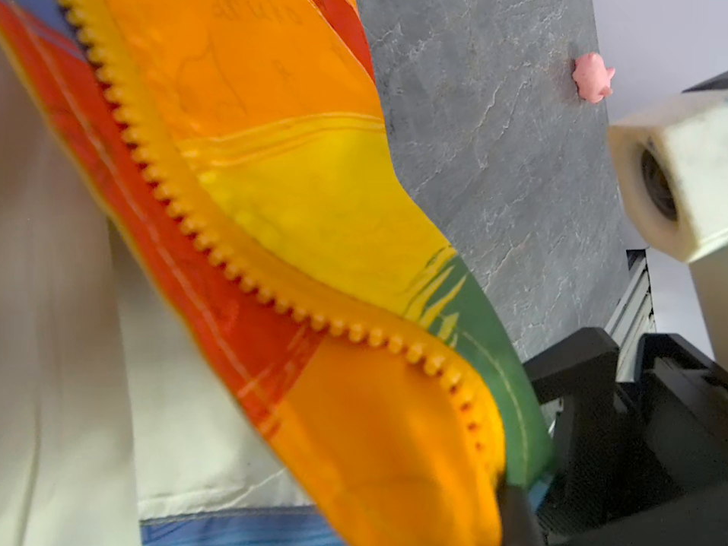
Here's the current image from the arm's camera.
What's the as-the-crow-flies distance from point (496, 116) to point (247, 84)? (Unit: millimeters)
236 mm
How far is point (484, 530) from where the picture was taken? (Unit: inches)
2.9 in
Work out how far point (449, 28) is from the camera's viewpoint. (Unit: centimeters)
28.9 cm
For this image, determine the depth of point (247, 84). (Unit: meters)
0.132 m
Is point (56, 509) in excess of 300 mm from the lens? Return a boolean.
false
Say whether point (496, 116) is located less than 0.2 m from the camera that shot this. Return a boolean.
false
